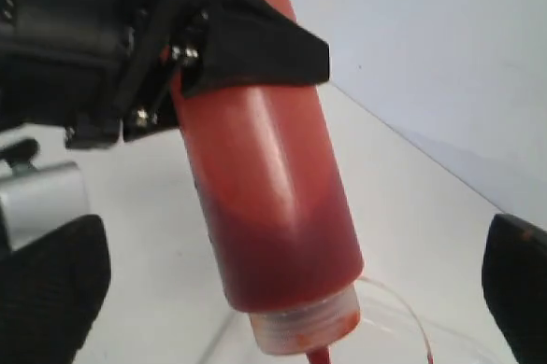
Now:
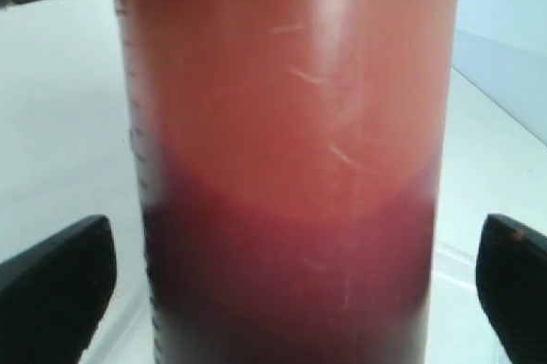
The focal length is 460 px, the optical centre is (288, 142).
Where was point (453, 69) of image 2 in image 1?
[448, 172]
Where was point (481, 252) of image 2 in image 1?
on the gripper
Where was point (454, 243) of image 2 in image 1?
[449, 329]
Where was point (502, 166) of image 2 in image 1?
hidden
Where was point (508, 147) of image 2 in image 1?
hidden
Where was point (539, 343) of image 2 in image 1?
on the gripper
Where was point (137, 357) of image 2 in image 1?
out of view
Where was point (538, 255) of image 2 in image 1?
on the gripper
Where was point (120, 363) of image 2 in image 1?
out of view
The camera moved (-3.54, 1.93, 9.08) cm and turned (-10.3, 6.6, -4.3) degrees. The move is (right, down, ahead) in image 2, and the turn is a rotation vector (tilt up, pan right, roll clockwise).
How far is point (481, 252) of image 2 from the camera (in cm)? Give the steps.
Same point in image 1: it moves with the camera, so can't triangulate
Depth by eye ≈ 12.2 cm
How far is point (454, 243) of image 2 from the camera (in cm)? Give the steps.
Same point in image 1: (449, 329)
Lens distortion: small
With the camera's turn undone = (449, 329) rotated by (10.3, -6.6, 4.3) degrees = (374, 243)
Parallax in x = 374 − 454 = -80 px
Pixels from centre = 374 − 288 = 86 px
Depth = (focal length × move right − pixels from centre × move ahead) / parallax = (460 × (-3.54) − 86 × 9.08) / (-80) = (-1628.4 − 780.88) / (-80) = -2409.28 / (-80) = 30.1 cm
